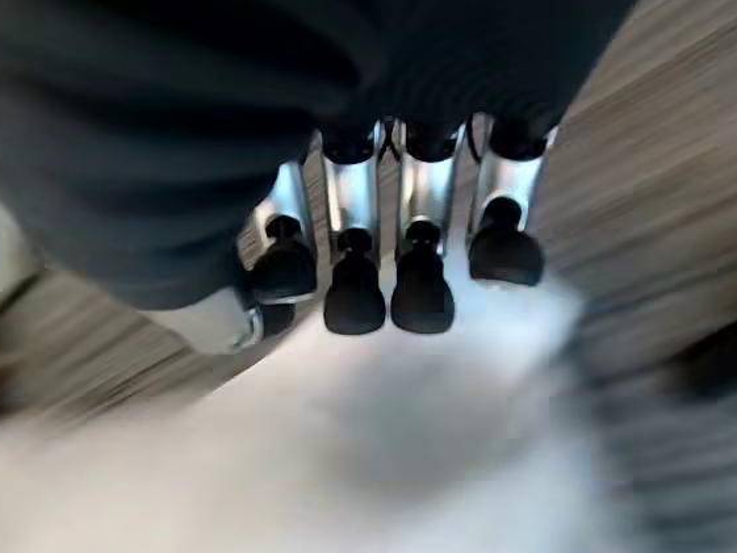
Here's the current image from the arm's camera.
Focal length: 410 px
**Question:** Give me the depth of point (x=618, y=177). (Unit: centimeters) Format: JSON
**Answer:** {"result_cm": 46.3}

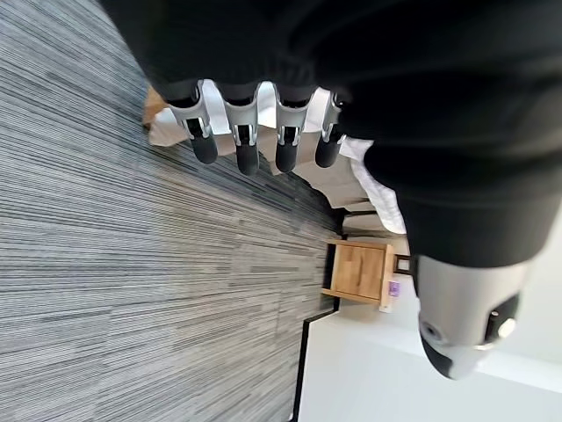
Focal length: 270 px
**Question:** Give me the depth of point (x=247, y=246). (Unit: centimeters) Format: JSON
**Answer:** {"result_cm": 105.7}

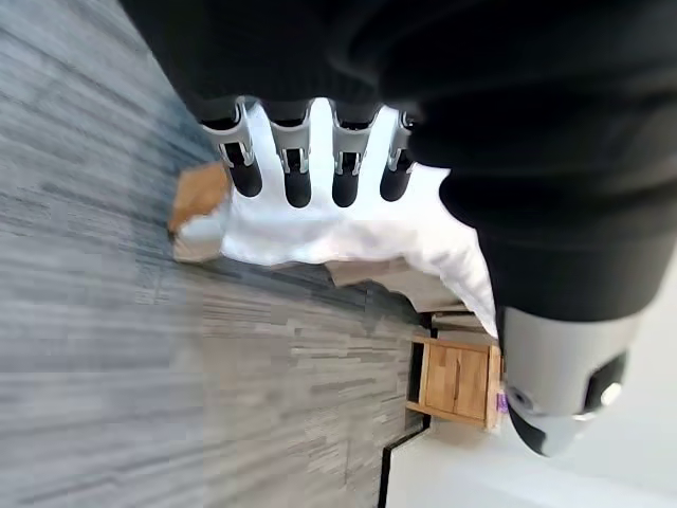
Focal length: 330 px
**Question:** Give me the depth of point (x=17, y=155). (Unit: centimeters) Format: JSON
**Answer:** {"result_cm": 50.5}

